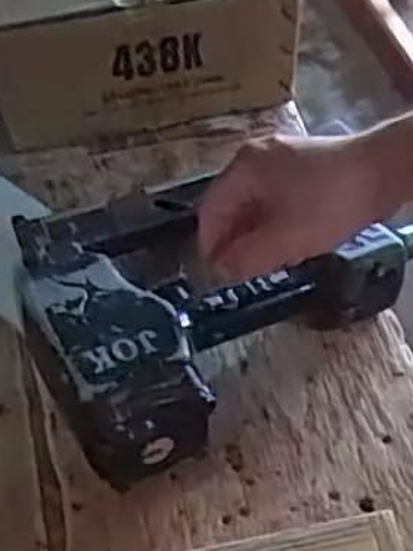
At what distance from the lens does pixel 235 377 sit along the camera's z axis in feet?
1.76

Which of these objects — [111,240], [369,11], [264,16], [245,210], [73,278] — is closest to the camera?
[245,210]

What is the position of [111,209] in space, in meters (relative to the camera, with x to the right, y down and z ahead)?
(-0.065, -0.045, 0.586)

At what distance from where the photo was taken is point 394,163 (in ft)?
1.29

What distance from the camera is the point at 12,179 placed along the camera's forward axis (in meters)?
0.65

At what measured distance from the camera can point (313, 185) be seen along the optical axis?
0.41 metres

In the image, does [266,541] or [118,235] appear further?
[118,235]

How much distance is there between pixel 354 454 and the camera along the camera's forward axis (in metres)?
0.50

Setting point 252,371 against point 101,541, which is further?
point 252,371

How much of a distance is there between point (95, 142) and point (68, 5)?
121 mm

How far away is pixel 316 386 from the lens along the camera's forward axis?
529mm

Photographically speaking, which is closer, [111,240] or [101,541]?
[101,541]

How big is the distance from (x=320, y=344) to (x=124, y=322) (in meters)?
0.15

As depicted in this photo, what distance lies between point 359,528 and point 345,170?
17.2 centimetres

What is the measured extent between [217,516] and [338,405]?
0.357 ft

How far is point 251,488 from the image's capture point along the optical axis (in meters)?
0.48

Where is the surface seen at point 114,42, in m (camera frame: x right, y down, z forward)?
(-0.066, -0.168, 0.629)

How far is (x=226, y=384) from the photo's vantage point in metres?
0.53

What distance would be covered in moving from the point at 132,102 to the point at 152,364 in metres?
0.29

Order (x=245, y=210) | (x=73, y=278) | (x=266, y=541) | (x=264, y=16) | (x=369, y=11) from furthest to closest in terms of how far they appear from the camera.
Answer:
(x=369, y=11), (x=264, y=16), (x=73, y=278), (x=245, y=210), (x=266, y=541)

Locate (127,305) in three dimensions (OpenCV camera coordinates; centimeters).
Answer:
(-4.6, 1.8, 48.6)

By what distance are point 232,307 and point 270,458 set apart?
0.320 feet

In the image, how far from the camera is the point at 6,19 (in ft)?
1.95
